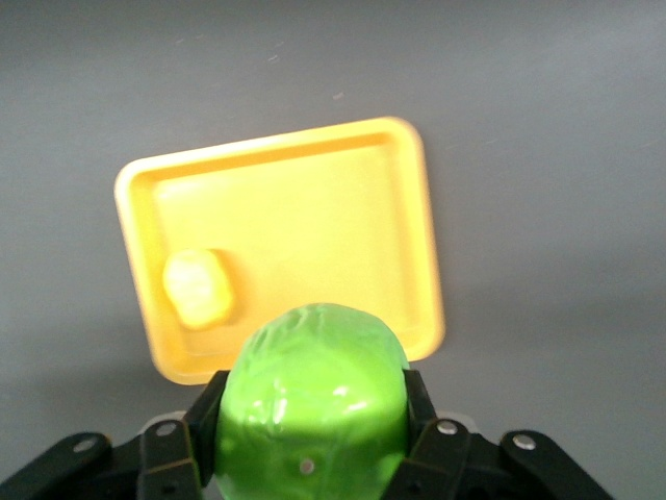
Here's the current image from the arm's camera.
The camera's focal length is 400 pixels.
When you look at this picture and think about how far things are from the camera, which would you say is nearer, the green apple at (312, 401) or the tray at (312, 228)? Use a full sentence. Looking at the green apple at (312, 401) and the tray at (312, 228), the camera sits closer to the green apple.
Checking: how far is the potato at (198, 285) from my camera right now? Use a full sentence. Looking through the camera, the potato at (198, 285) is about 16.6 in away.
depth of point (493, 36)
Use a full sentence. From the lens, point (493, 36) is about 16.0 in away.
